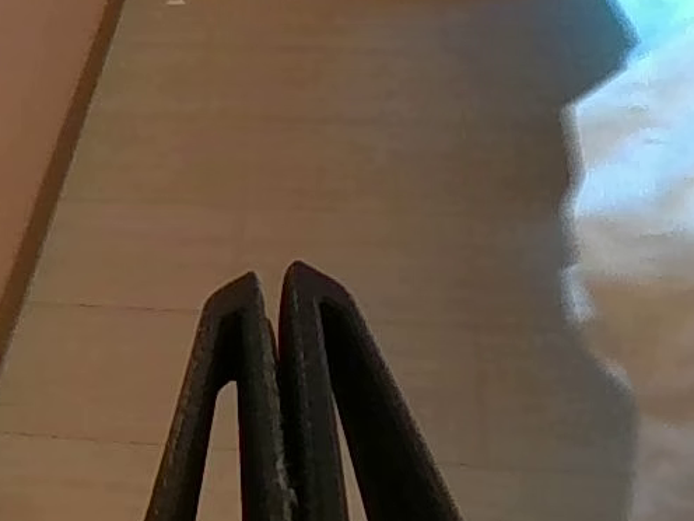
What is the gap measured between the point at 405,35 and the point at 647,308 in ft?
3.624

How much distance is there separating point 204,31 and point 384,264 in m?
0.634

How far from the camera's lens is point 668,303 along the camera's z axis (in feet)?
1.963

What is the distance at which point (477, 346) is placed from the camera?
1149 millimetres

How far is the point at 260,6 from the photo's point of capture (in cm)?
168.9

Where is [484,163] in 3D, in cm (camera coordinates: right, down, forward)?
(19.5, -13.8, 139.4)

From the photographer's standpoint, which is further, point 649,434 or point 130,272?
point 130,272

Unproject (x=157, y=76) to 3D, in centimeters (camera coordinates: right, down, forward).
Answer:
(-31.9, -30.7, 152.6)

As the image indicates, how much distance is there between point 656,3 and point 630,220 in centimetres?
18.1

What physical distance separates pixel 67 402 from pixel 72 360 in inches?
2.54

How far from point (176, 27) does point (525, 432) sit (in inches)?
38.59

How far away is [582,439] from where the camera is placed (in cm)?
105.5

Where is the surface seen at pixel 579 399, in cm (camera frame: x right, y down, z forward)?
(26.5, 16.4, 109.4)

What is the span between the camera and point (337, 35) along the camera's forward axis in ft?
5.337

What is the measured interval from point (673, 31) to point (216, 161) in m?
0.866

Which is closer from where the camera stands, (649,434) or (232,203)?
(649,434)

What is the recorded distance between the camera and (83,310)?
1.146m

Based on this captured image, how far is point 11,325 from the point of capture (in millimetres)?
1111

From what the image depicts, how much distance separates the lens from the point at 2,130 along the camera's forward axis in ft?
3.573

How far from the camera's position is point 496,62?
1583mm
